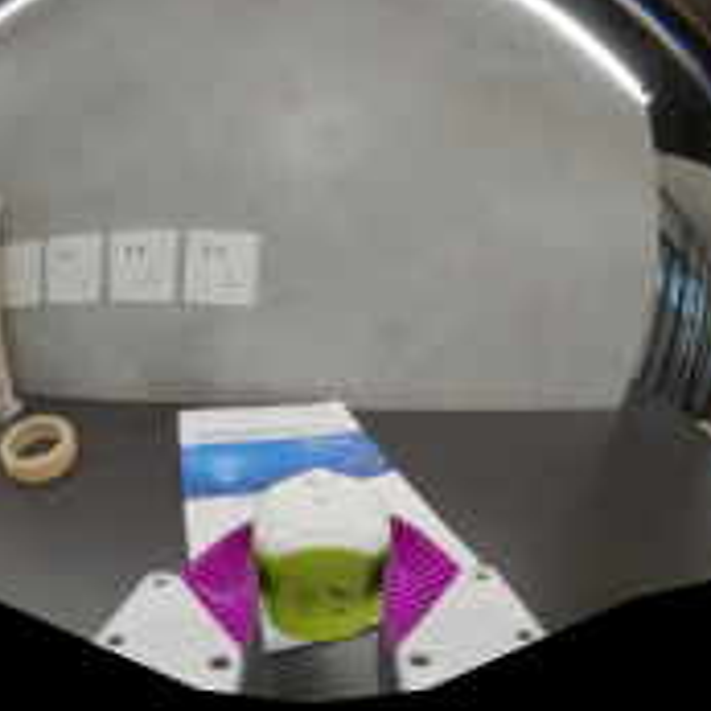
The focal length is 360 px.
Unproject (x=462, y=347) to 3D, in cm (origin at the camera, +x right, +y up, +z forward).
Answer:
(17.1, 1.5, 55.7)

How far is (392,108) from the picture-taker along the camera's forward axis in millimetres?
401

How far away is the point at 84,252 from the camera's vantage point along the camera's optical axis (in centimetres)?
35.6

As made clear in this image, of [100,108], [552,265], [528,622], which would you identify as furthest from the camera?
[552,265]

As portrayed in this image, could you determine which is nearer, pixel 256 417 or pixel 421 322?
pixel 256 417

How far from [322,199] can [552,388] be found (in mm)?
559

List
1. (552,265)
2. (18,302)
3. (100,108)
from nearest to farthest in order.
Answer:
(100,108)
(18,302)
(552,265)

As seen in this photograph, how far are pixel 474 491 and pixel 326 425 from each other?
205mm

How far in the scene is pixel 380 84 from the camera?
0.383 meters

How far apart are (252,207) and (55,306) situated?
1.018 feet

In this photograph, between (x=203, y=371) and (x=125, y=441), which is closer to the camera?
(x=125, y=441)

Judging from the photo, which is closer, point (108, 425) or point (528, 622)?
point (528, 622)

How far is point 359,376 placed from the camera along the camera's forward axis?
1.731 feet

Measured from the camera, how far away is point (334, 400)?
53.0 centimetres

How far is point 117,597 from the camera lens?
178 mm

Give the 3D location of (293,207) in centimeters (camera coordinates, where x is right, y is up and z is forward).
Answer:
(-7.3, 18.7, 42.1)

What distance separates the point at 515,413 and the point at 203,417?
0.540m

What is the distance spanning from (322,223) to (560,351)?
506mm

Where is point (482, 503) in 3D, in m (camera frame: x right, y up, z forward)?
(0.153, -0.168, 0.376)

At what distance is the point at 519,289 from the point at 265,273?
1.323 feet

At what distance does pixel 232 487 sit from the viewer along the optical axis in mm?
312

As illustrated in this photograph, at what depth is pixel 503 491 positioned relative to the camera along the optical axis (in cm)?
40.1

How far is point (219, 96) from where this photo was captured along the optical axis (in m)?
0.339
